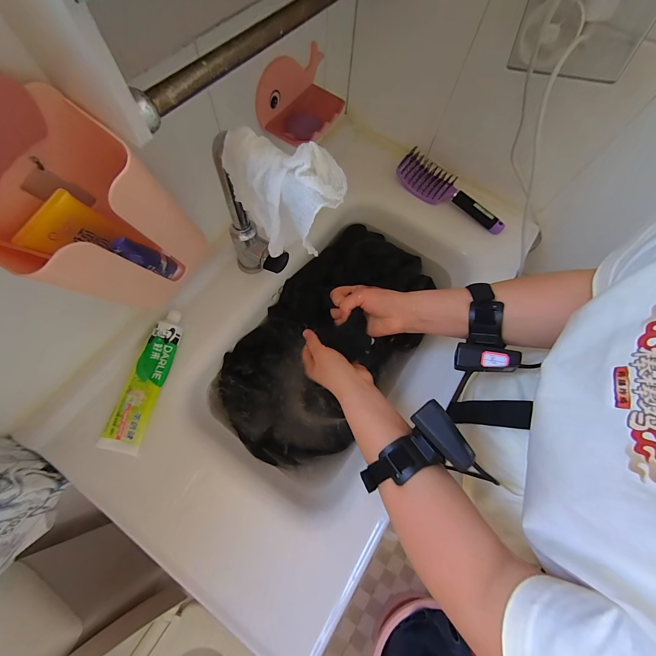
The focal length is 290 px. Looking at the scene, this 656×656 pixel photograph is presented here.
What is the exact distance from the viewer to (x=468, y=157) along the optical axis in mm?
566

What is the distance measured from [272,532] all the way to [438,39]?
2.688 ft

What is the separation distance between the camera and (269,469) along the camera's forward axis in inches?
17.43

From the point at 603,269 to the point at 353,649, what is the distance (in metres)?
1.301

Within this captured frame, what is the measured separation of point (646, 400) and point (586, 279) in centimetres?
15.6

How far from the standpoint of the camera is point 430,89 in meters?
0.589

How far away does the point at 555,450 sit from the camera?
24.2cm

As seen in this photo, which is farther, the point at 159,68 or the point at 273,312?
the point at 273,312

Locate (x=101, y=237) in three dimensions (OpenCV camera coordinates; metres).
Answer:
(-0.240, -0.096, 0.307)

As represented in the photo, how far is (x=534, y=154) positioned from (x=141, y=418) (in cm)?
71.5

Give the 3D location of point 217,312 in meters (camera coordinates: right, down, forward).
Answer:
(-0.188, -0.026, 0.492)

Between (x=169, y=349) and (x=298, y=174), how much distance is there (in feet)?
1.074

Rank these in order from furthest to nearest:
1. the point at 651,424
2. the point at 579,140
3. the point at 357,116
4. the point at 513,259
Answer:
the point at 357,116 > the point at 513,259 > the point at 579,140 > the point at 651,424

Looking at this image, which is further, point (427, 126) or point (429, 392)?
point (427, 126)

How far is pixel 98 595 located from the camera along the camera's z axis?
1.661ft

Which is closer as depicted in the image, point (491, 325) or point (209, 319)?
point (491, 325)

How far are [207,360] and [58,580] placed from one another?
458mm

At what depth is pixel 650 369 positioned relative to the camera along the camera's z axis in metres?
0.210

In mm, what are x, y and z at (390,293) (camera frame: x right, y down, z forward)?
(87, -48, 402)

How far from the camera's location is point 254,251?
465 mm

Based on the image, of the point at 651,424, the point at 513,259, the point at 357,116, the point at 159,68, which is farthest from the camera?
the point at 357,116

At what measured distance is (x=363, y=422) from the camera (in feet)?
1.078

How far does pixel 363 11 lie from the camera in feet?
1.464
